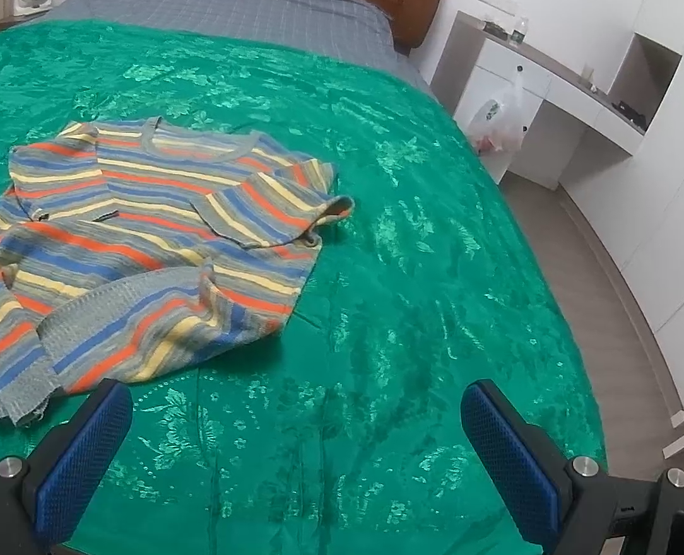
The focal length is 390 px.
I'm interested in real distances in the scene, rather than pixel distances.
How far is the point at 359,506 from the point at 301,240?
0.271 metres

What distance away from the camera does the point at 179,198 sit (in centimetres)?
40.6

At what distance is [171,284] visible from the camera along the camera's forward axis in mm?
304

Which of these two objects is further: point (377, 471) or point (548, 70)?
point (548, 70)

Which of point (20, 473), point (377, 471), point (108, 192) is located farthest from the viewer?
point (108, 192)

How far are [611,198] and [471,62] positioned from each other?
1315 millimetres

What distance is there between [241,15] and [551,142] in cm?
209.1

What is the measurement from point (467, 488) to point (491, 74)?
1.760 metres

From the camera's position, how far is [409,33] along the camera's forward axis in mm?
1654

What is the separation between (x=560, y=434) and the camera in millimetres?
318

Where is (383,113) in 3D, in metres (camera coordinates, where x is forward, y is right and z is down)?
(0.775, 0.096, -0.344)

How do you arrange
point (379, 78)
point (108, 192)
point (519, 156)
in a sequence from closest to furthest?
point (108, 192) → point (379, 78) → point (519, 156)

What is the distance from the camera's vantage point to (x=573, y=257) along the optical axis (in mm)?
1982

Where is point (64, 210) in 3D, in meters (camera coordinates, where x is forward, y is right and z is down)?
(0.328, -0.286, -0.069)

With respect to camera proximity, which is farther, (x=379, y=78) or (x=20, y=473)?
(x=379, y=78)

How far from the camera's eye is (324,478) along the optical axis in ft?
0.863

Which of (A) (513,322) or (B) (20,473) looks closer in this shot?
(B) (20,473)

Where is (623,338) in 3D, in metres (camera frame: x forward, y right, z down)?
(1.618, 1.471, 0.316)

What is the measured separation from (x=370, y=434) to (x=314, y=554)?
0.105 metres

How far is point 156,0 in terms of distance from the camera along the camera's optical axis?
109.8 cm

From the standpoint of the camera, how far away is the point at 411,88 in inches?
42.36

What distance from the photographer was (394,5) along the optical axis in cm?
156.0

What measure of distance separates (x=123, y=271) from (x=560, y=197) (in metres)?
2.907
